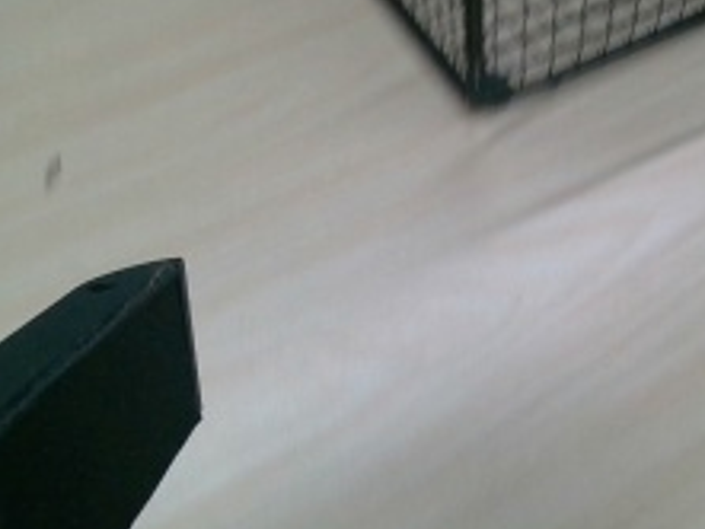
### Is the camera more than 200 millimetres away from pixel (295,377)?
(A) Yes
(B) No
A

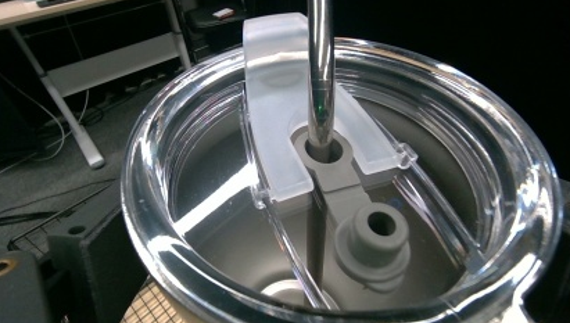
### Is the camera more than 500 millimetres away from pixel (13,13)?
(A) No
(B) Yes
B

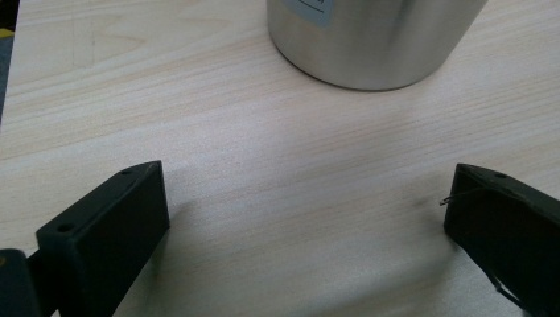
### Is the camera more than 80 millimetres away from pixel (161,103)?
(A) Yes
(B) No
A

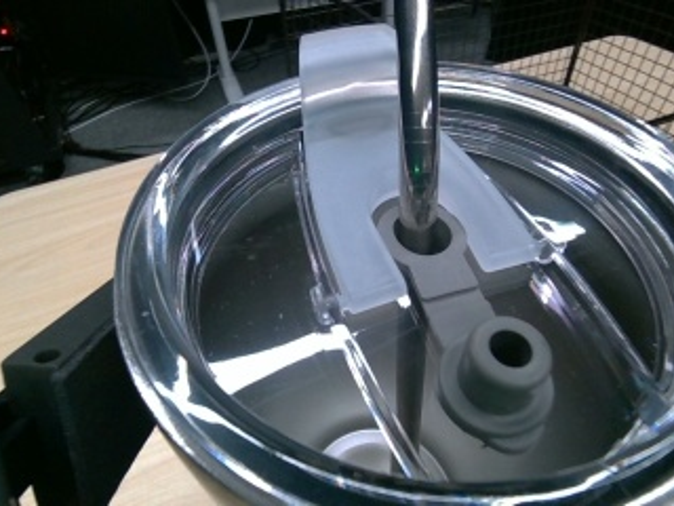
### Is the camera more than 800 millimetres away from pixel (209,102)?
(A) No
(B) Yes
B

